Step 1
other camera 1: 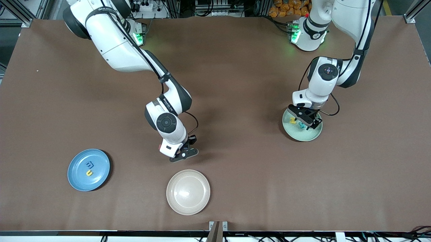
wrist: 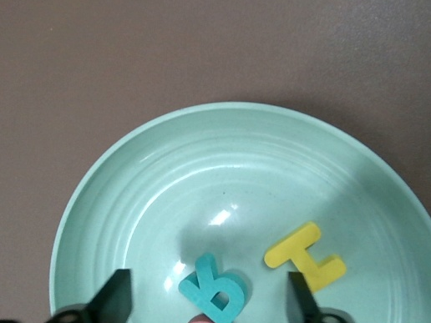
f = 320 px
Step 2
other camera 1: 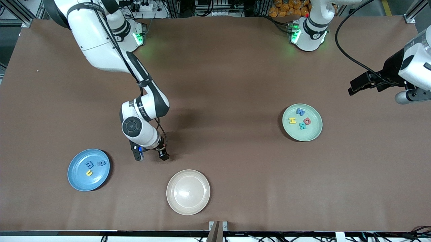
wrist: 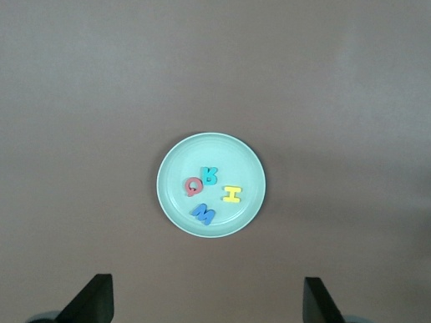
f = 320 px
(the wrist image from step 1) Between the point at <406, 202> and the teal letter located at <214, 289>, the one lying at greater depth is the teal letter located at <214, 289>.
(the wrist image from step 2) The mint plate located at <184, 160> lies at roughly 61.0 cm from the camera.
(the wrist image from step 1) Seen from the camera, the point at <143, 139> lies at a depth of 16.9 cm.
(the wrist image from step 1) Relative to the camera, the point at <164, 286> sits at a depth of 18.8 cm.
